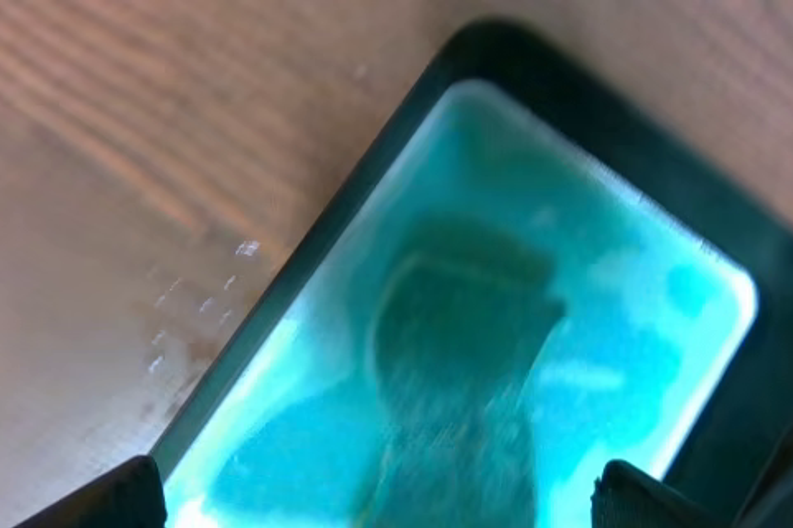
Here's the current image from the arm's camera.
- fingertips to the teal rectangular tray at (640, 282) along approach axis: 0.142 m
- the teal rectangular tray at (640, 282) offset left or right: 0.115 m right
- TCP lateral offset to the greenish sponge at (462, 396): 0.030 m right
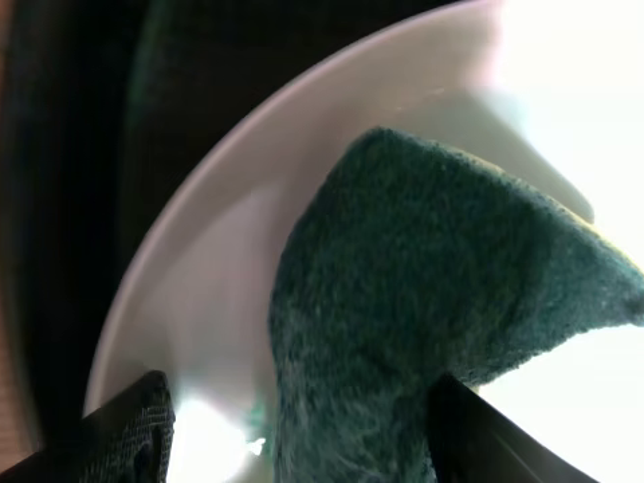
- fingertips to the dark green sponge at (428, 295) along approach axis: 0.007 m
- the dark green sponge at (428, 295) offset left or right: 0.029 m right
